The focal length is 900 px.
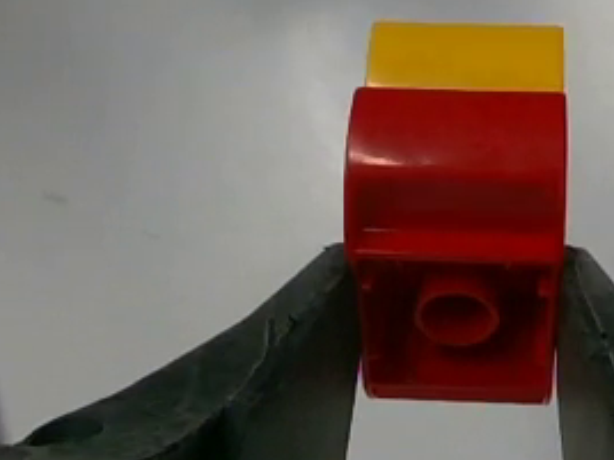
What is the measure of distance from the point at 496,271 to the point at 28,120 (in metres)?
0.419

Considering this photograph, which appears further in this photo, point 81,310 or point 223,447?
point 81,310

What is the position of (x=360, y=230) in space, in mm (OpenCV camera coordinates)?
(8, 0, 134)

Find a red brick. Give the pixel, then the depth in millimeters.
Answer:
(454, 252), 129 millimeters

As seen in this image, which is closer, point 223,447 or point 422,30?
point 223,447

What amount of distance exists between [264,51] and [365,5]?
0.056 metres

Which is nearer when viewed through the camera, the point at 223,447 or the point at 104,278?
the point at 223,447

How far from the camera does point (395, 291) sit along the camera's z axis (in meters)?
0.140

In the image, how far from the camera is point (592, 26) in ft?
1.286

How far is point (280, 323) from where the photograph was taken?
0.362ft

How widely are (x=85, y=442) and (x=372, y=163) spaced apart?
0.064 meters

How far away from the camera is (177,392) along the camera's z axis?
0.304ft

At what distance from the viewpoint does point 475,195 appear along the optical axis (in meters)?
0.127

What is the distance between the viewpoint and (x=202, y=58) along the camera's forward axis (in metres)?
0.471

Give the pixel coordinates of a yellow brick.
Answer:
(466,56)

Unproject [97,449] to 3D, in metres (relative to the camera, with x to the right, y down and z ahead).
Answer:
(-0.015, 0.016, 0.074)

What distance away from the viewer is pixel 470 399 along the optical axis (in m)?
0.152

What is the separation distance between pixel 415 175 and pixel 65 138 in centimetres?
40.0

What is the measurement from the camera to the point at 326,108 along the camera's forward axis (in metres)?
0.443
